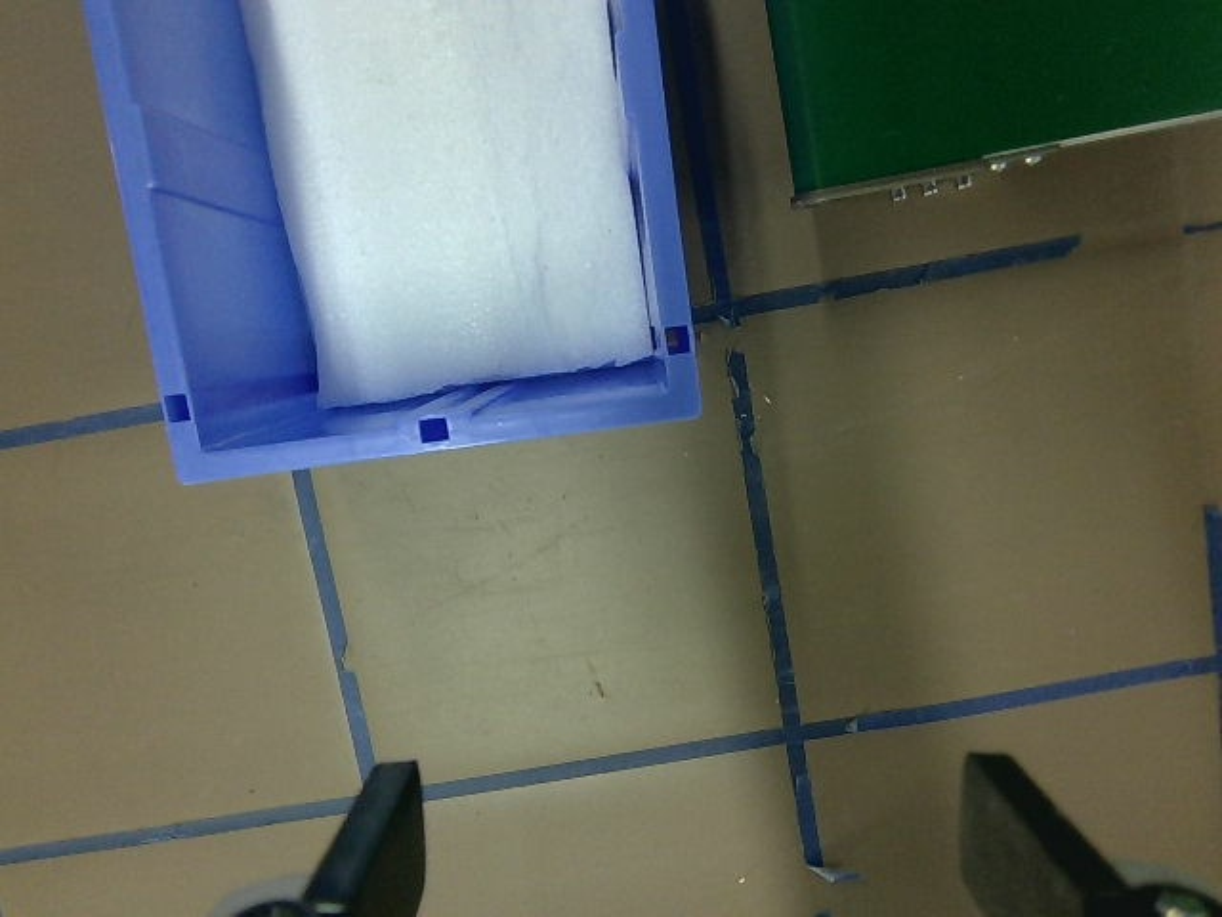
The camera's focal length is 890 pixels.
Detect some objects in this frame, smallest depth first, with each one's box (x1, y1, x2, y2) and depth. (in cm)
- blue plastic bin: [84, 0, 701, 483], 36.8 cm
- white foam sheet: [242, 0, 653, 407], 42.3 cm

